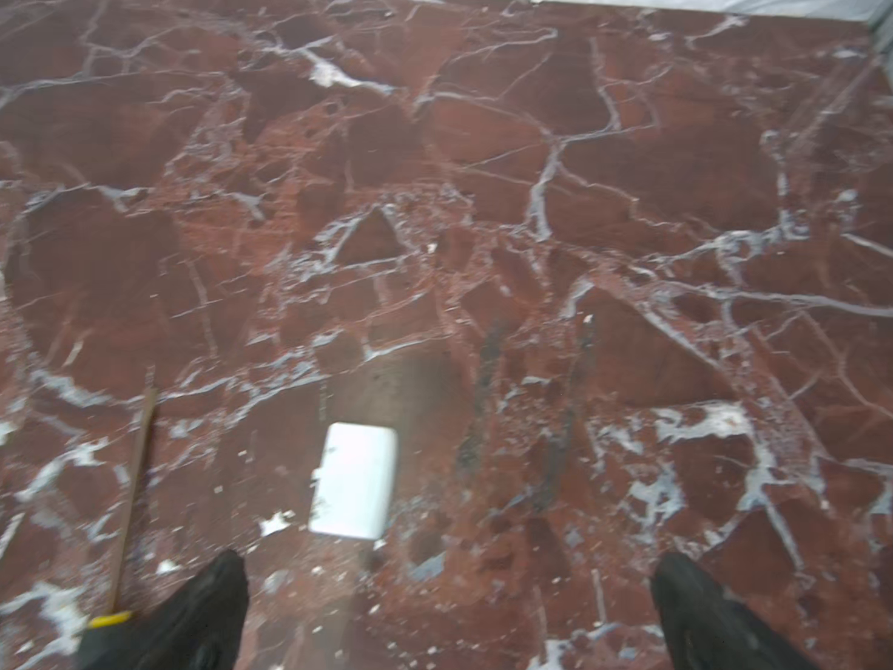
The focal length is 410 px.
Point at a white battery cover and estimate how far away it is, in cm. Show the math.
Location: (353, 479)
Edge pixels: (313, 473), (393, 487)
Apparent size = √((393 − 313)² + (487 − 473)²) = 81 px
Real size ≈ 4.2 cm
Distance = focal length × real size ÷ apparent size = 410 × 4.2 ÷ 81 = 21.3 cm
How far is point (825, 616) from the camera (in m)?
0.188
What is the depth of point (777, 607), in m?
0.189
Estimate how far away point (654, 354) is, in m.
0.233
